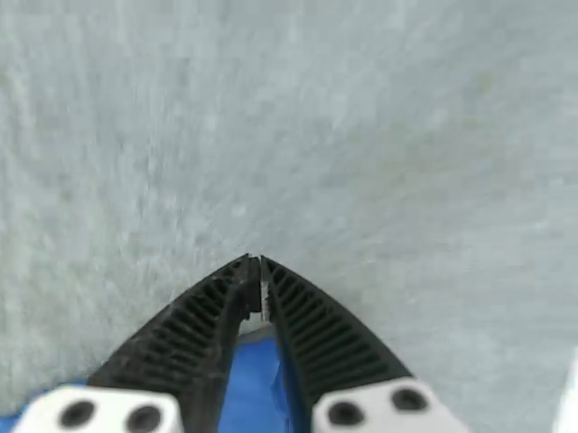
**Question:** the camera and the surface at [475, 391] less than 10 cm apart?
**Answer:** no

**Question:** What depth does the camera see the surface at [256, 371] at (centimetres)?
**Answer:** about 24.0 cm

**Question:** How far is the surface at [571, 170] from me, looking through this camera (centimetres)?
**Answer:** about 27.0 cm

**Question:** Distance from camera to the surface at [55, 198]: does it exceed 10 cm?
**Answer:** yes

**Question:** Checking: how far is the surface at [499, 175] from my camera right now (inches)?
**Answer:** about 10.2 in

